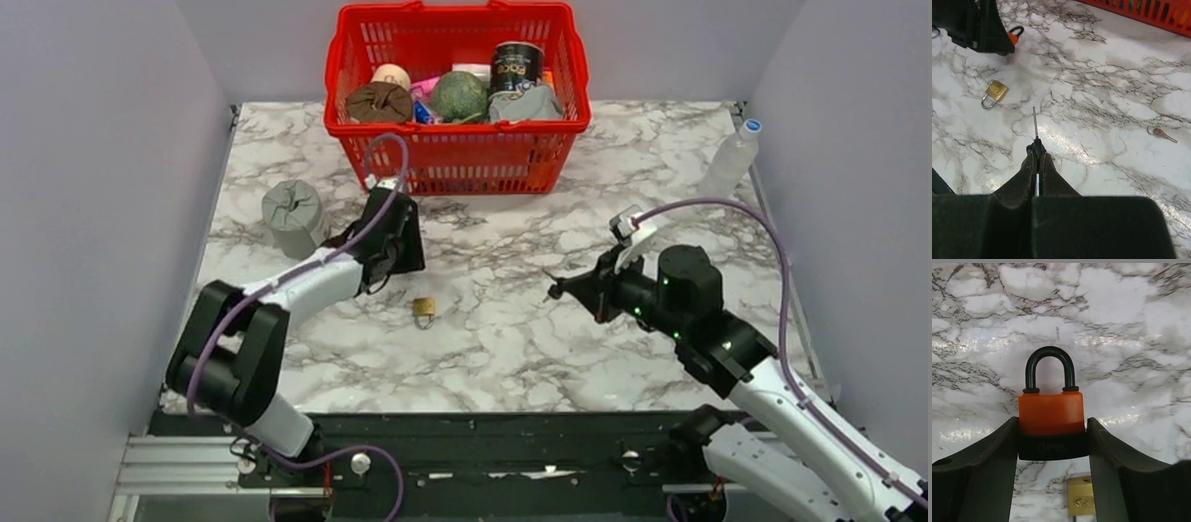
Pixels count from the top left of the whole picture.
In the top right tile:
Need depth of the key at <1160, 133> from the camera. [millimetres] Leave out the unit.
318
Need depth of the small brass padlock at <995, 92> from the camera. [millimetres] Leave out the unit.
393
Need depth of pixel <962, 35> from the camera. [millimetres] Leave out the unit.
311
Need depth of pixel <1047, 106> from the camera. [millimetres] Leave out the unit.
373
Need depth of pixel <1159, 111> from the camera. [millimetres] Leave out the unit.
329
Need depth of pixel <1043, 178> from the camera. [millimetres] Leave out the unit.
98
